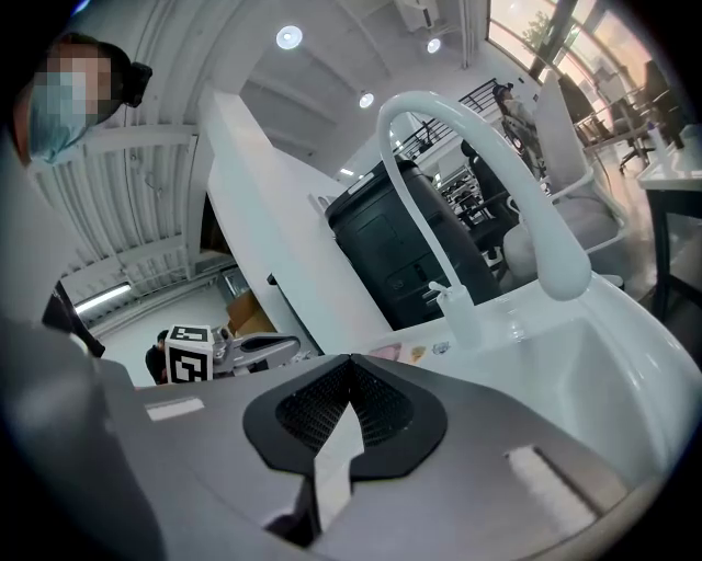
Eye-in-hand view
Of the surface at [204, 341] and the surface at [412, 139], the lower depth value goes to the surface at [204, 341].
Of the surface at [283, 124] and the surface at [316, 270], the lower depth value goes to the surface at [316, 270].
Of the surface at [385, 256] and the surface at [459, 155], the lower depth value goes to the surface at [385, 256].
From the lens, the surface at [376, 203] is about 69 cm away.
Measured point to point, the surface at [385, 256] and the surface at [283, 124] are 531 cm apart.
